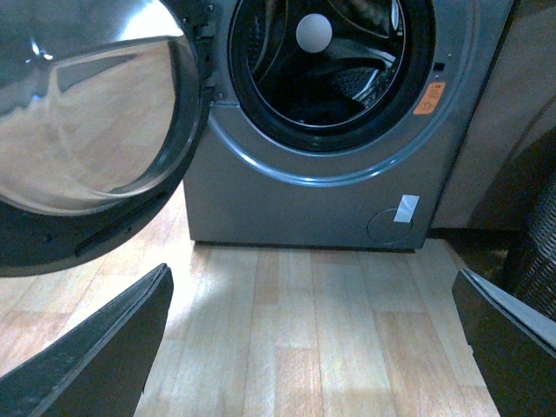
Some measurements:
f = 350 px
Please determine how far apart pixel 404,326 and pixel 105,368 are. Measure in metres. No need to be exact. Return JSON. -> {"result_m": 0.78}
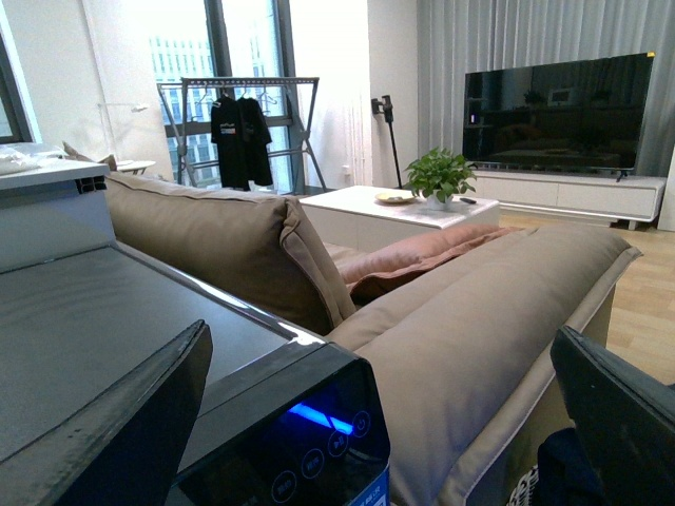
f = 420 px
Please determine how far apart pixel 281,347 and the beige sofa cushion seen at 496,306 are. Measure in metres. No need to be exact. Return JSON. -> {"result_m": 0.47}
